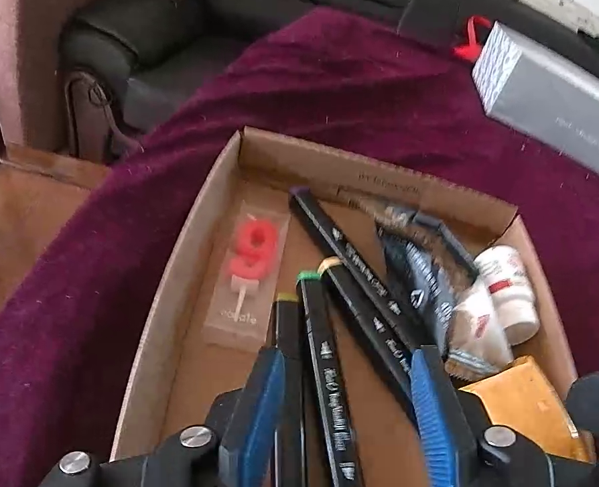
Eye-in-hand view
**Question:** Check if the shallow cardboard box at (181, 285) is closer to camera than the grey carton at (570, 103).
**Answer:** yes

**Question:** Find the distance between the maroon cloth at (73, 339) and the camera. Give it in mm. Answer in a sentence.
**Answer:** The maroon cloth at (73, 339) lies at roughly 157 millimeters from the camera.

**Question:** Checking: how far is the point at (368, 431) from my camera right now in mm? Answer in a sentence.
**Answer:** The point at (368, 431) has a depth from the camera of 166 millimeters.

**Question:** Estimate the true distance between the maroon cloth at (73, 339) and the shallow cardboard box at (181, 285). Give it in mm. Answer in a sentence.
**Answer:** distance from the maroon cloth at (73, 339) to the shallow cardboard box at (181, 285) is roughly 56 millimeters

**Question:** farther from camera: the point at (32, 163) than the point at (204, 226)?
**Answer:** yes

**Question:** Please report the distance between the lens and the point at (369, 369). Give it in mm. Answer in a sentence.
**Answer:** The depth of the point at (369, 369) is 187 millimeters.

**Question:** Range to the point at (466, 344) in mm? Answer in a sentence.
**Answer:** Looking through the camera, the point at (466, 344) is about 172 millimeters away.

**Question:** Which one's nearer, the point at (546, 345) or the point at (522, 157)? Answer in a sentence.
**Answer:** For the point at (546, 345) versus the point at (522, 157), closer to the camera is the point at (546, 345).

